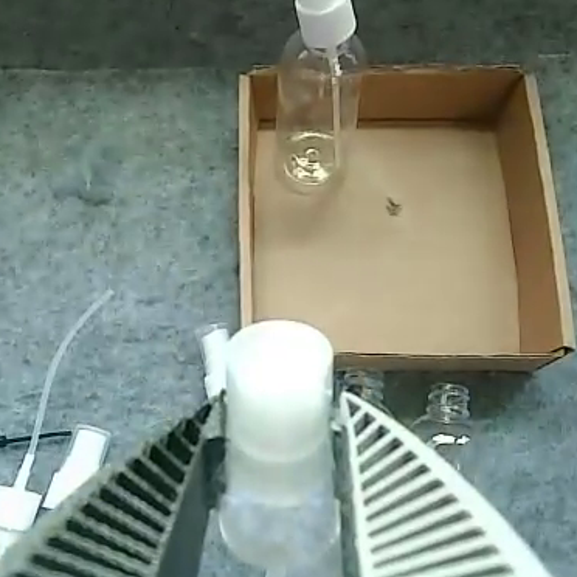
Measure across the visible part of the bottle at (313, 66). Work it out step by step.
Actual size: about 3.8 cm
Edge pixels: (280, 64), (363, 71)
Apparent size = sqrt((363 - 280)^2 + (71 - 64)^2) = 83 px
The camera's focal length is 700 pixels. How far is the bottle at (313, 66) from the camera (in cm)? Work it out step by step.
Depth = focal length * actual size / apparent size = 700 * 3.8 / 83 = 32.0 cm
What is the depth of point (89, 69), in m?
0.420
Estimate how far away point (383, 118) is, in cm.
40.6
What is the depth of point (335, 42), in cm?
29.1
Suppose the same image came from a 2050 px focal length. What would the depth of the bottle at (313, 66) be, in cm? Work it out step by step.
Depth = focal length * actual size / apparent size = 2050 * 3.8 / 83 = 93.9 cm
